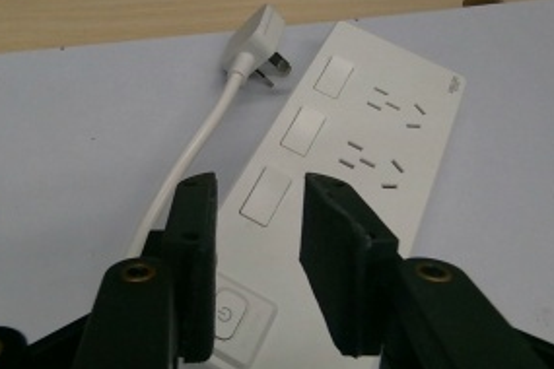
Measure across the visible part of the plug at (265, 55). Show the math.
True size: about 3.8 cm
Opposite edges: (239, 29), (284, 74)
Size in pixels = sqrt((284 - 239)^2 + (74 - 29)^2) = 64 px
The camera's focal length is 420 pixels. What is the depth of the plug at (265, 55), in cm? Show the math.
Depth = focal length * true size / size in pixels = 420 * 3.8 / 64 = 24.9 cm
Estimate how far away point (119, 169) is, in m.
0.221
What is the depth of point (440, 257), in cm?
22.0
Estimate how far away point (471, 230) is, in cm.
23.0
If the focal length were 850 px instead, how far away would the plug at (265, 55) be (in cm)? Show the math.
Depth = focal length * true size / size in pixels = 850 * 3.8 / 64 = 50.5 cm
